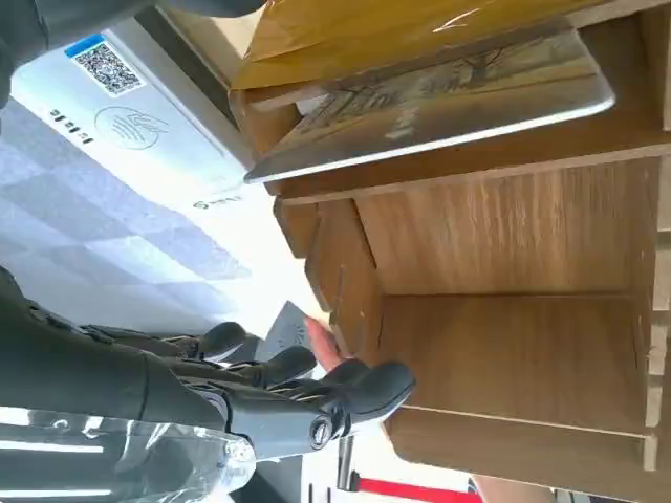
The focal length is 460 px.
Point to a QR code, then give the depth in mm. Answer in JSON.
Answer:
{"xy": [106, 65], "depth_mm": 169}

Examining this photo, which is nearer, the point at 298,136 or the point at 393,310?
the point at 298,136

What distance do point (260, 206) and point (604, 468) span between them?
7.87 inches

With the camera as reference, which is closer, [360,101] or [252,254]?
[360,101]

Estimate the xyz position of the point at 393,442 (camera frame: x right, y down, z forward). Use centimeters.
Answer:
(2.6, 8.8, 21.1)

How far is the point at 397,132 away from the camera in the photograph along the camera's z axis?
73mm

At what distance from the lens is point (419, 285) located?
213 mm

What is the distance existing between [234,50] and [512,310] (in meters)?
0.160

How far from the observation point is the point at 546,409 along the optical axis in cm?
17.1

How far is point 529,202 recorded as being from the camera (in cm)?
17.1

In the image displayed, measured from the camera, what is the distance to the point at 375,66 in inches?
4.27

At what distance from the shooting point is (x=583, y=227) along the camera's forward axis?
170 millimetres

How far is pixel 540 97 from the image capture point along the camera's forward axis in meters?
0.065

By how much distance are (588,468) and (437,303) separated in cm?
8.3

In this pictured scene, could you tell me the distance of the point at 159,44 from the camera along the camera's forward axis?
0.170m

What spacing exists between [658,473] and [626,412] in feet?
0.099

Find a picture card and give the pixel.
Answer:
(436, 116)

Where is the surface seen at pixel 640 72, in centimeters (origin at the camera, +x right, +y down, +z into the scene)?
(7.0, -4.1, 11.1)

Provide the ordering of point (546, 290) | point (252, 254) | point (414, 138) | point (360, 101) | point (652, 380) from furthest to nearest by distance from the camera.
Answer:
point (252, 254)
point (546, 290)
point (652, 380)
point (360, 101)
point (414, 138)
